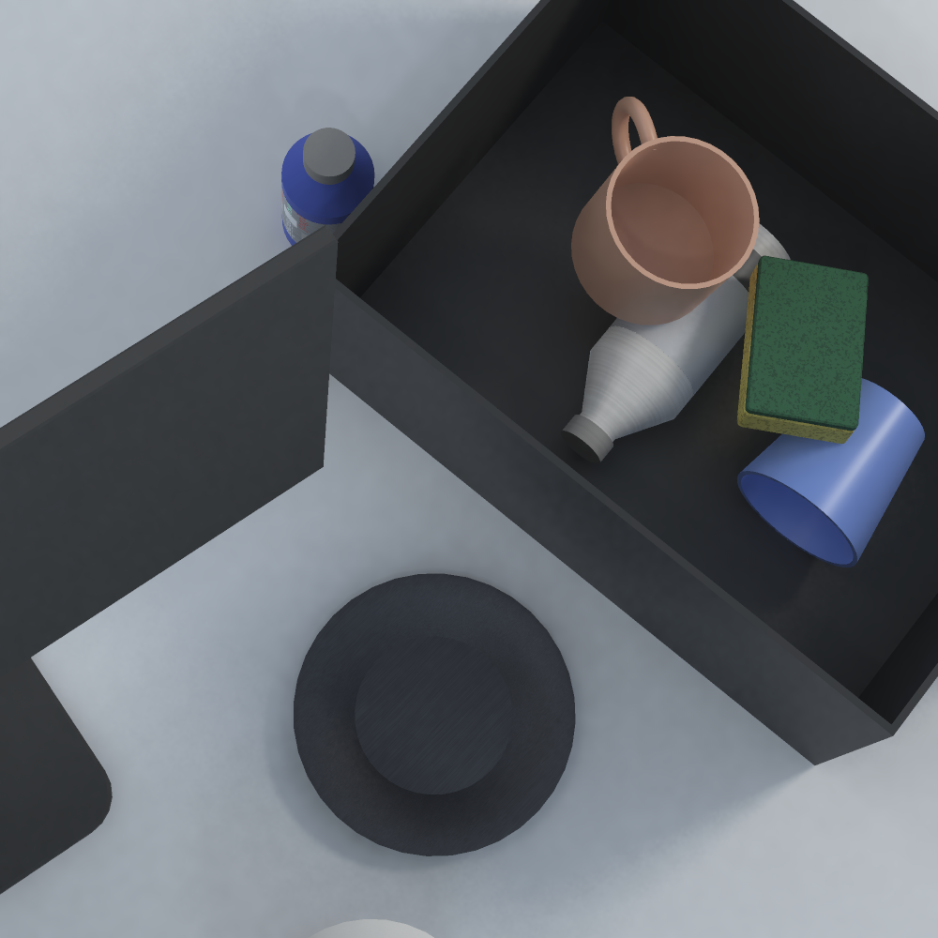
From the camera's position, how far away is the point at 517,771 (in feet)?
4.073

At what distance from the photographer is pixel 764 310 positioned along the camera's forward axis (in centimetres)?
122.4

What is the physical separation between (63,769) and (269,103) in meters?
0.436

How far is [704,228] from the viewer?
1.261m

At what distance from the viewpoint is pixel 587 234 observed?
47.62 inches

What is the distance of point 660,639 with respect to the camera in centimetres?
127.2

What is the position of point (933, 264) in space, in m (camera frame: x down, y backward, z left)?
(-0.129, -1.326, -0.293)

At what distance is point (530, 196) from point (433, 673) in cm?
31.0

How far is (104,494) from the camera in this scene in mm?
903

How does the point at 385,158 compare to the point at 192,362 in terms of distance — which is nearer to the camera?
the point at 192,362

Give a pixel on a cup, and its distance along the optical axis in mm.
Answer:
(836, 479), 1218 mm

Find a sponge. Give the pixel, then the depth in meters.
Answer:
[803,350], 1.217 meters

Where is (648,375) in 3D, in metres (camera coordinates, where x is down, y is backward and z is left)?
(-0.055, -1.243, -0.106)

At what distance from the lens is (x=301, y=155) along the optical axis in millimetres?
1227

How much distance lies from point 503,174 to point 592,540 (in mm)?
271

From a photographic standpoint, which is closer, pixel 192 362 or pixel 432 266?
pixel 192 362

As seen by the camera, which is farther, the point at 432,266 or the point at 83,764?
the point at 432,266

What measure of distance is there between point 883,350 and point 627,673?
0.870 ft

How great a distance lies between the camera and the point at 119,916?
121.3cm
